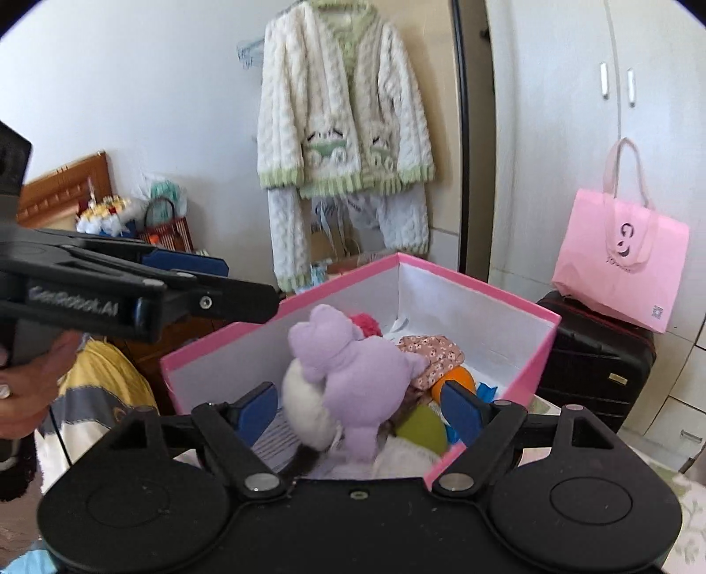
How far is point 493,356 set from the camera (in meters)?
0.327

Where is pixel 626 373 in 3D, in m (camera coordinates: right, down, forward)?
(0.590, 0.132, 0.534)

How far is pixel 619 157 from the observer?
53.6 cm

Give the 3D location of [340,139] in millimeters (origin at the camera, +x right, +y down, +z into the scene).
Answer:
(-48, -485, 827)

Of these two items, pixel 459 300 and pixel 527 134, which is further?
pixel 527 134

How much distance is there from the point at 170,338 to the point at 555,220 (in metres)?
1.278

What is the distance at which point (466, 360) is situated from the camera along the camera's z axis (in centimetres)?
36.1

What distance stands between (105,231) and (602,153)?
1.497 meters

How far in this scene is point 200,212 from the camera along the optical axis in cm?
127.2

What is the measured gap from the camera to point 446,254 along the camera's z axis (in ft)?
3.941

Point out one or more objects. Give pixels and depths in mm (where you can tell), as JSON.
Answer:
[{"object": "white plush", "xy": [305, 410], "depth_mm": 260}, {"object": "red pom-pom", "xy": [366, 324]}]

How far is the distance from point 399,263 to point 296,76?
690mm

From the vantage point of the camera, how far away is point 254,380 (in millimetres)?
307

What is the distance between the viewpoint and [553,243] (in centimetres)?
77.6

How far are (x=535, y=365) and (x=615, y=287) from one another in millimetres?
553

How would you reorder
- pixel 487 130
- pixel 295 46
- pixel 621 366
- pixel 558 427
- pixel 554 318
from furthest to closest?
pixel 487 130
pixel 295 46
pixel 621 366
pixel 554 318
pixel 558 427

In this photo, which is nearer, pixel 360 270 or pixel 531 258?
pixel 360 270

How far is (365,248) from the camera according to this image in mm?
1539
